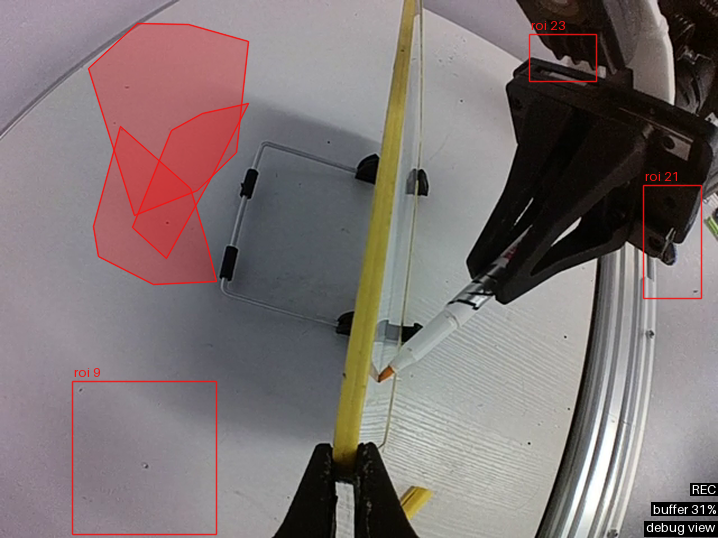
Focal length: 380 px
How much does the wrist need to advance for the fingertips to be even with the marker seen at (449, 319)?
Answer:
roughly 5.0 centimetres
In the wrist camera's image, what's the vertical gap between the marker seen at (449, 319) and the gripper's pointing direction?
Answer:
up: 1.0 centimetres
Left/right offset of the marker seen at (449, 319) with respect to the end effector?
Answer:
right: 3.6 centimetres
